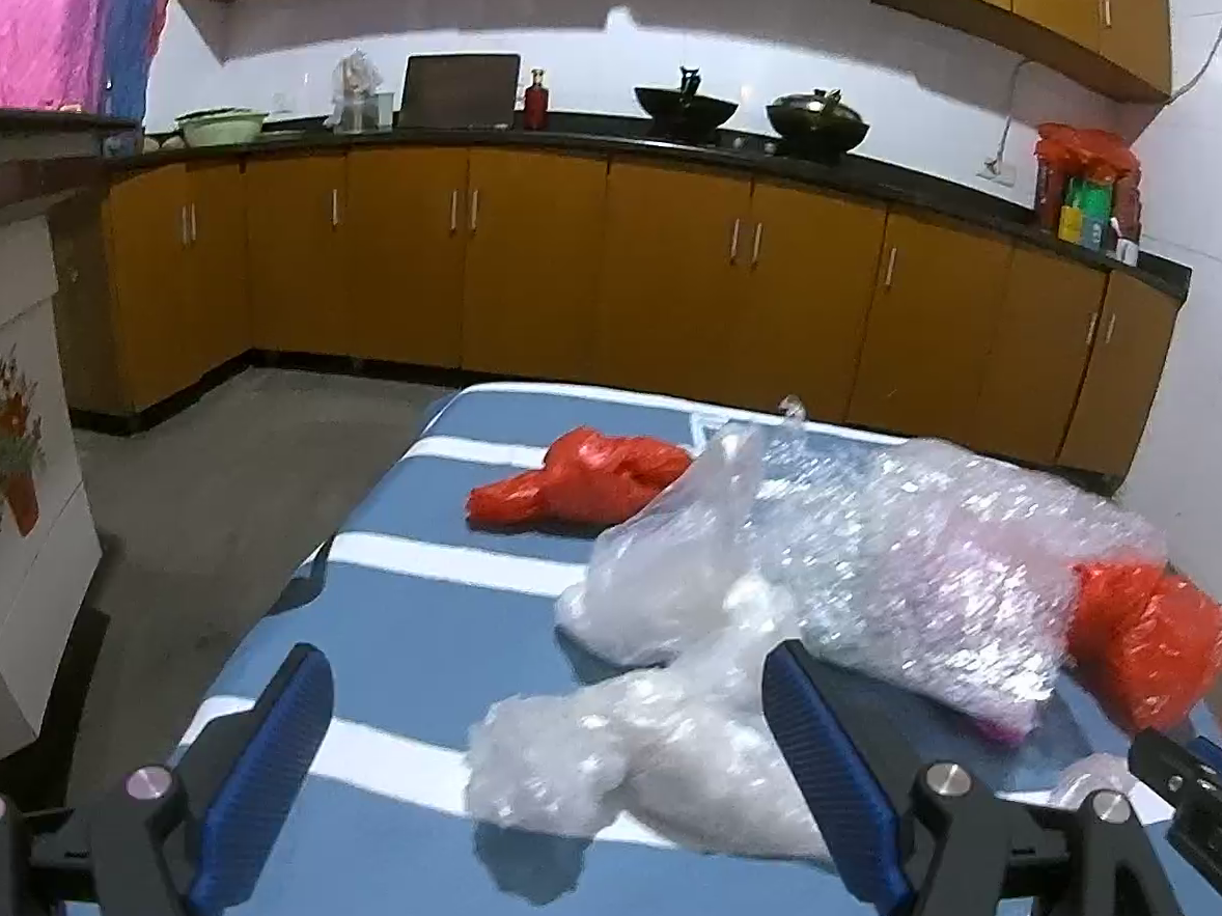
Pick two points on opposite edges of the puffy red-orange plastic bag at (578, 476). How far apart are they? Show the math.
True size ~ 5.5 cm
Edge pixels: (578, 429), (579, 524)
Size in the image = sqrt((579 - 578)**2 + (524 - 429)**2) = 95 px
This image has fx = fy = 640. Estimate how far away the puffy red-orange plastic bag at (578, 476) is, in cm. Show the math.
Depth = focal length * true size / size in the image = 640 * 5.5 / 95 = 37.1 cm
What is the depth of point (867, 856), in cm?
6.5
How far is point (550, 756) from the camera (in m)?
0.187
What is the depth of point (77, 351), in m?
1.408
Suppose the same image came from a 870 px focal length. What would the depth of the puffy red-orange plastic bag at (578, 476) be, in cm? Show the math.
Depth = focal length * true size / size in the image = 870 * 5.5 / 95 = 50.4 cm
